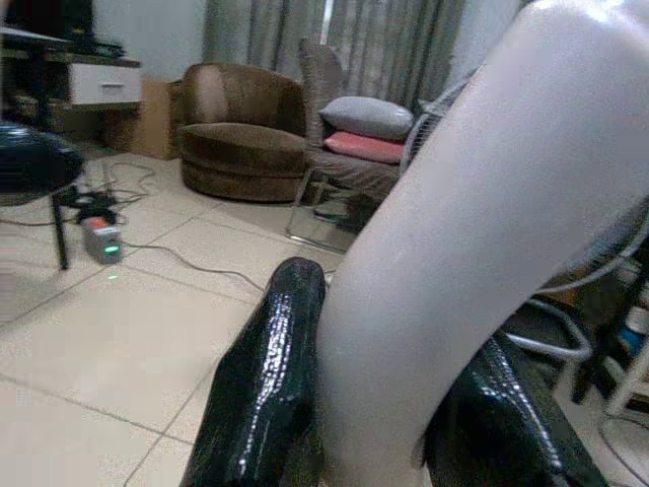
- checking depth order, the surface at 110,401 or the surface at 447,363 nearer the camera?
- The surface at 447,363.
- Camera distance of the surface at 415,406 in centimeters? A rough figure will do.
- 6 centimetres.
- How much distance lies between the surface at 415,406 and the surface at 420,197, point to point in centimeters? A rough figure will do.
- 3 centimetres.
